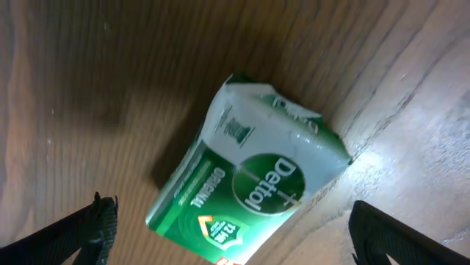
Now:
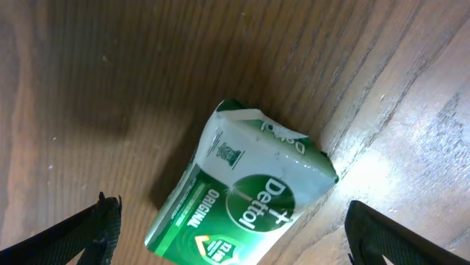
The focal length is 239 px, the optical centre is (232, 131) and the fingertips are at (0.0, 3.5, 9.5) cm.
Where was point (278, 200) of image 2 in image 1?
[287, 181]
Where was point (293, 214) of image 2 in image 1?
[302, 197]
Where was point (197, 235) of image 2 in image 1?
[201, 215]
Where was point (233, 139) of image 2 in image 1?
[242, 114]
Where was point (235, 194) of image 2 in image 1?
[242, 174]
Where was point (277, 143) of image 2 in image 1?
[289, 120]
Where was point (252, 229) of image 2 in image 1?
[258, 210]
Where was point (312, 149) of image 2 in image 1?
[325, 130]
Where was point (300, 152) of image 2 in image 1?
[313, 132]
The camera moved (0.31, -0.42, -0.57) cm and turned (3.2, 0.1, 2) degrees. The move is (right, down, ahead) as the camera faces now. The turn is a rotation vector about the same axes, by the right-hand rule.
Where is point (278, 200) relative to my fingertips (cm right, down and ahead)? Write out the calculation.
In image 1: (287, 181)
Lens distortion: small
With the camera's turn undone = (287, 181) rotated by (-3.2, -0.1, -2) degrees = (289, 193)
Parallax in x = 289 − 278 = 11 px
Pixels from centre = 289 − 232 = 57 px
Depth = (focal length × move right − pixels from centre × move ahead) / parallax = (239 × 0.31 − 57 × (-0.57)) / 11 = (74.09 − (-32.49)) / 11 = 106.58 / 11 = 9.7 cm
Right of the camera = (x − centre x) × depth / focal length = (278 − 232) × 9.7 / 239 = 1.9 cm
Down from the camera = (y − centre y) × depth / focal length = (200 − 131) × 9.7 / 239 = 2.8 cm
Offset = (right, down, depth) − fingertips = (1.9, 2.8, 9.7) − (0.0, 3.5, 9.5) = (1.9, -0.7, 0.2) cm
Between the fingers? maybe
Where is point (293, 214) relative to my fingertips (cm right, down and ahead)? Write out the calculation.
In image 1: (302, 197)
Lens distortion: small, but the shift is too small to rely on once the turn is undone
Depth by eye ≈ 9.6 cm
Right of the camera = (x − centre x) × depth / focal length = (293 − 232) × 9.6 / 239 = 2.5 cm
Down from the camera = (y − centre y) × depth / focal length = (214 − 131) × 9.6 / 239 = 3.3 cm
Offset = (right, down, depth) − fingertips = (2.5, 3.3, 9.6) − (0.0, 3.5, 9.5) = (2.5, -0.2, 0.1) cm
Between the fingers? maybe
